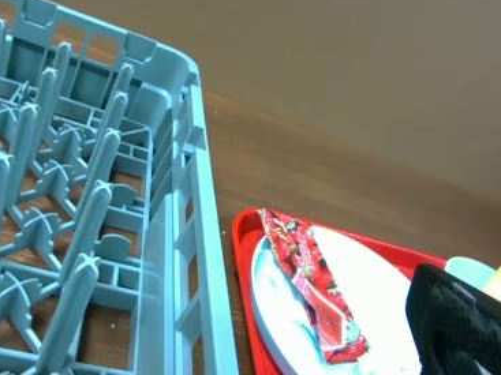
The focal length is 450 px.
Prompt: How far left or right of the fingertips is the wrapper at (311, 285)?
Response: The side offset from the fingertips to the wrapper at (311, 285) works out to 0.086 metres right.

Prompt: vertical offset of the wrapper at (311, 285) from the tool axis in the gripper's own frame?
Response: In the tool frame, the vertical correction needed to align with the wrapper at (311, 285) is 0.177 metres down.

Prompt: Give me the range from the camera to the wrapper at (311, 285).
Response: The distance from the camera to the wrapper at (311, 285) comes out to 0.330 metres.

